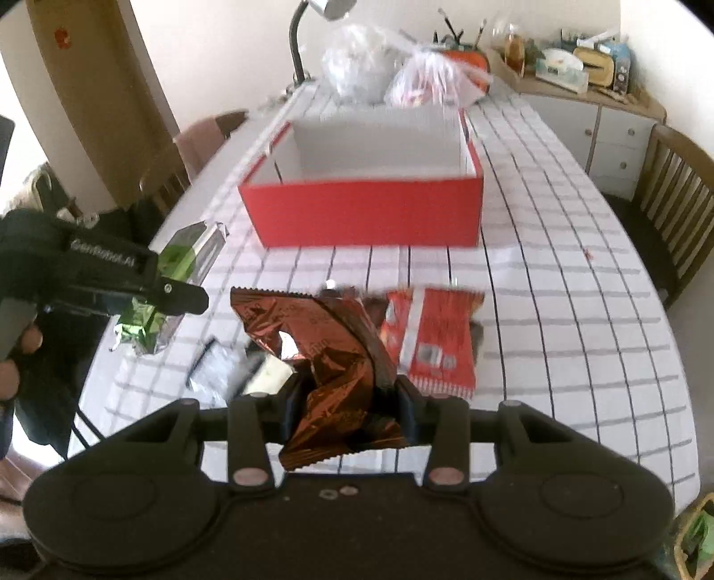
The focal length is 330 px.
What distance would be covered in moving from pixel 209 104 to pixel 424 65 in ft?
3.035

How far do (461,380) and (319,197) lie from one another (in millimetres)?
234

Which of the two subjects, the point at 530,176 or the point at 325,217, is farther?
the point at 530,176

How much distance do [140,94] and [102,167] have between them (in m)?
0.760

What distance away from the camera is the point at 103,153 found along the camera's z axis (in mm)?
1625

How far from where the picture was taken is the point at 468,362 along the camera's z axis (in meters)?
0.254

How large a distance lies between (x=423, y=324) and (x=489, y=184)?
30.5 centimetres

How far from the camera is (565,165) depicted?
0.464m

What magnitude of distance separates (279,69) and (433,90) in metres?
0.689

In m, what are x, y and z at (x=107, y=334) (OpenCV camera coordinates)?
(-0.363, 0.046, 0.395)

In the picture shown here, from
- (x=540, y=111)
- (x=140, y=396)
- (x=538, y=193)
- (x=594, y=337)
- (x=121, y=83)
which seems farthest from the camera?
(x=121, y=83)

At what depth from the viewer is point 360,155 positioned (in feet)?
1.661

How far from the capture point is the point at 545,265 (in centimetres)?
34.4

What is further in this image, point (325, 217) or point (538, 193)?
point (538, 193)

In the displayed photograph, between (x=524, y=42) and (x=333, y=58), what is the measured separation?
575 millimetres

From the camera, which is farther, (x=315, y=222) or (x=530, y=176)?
(x=530, y=176)

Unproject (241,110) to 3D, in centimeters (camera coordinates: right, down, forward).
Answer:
(-34.7, -60.8, 87.8)

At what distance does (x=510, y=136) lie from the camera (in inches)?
21.48

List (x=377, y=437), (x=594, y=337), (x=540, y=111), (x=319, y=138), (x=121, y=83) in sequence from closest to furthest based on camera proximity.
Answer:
(x=377, y=437) → (x=594, y=337) → (x=319, y=138) → (x=540, y=111) → (x=121, y=83)

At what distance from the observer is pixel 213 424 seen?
0.084m

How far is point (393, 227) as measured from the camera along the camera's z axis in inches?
14.46

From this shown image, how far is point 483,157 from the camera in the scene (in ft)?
1.645

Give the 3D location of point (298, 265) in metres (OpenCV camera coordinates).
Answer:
(-0.066, -0.048, 0.406)
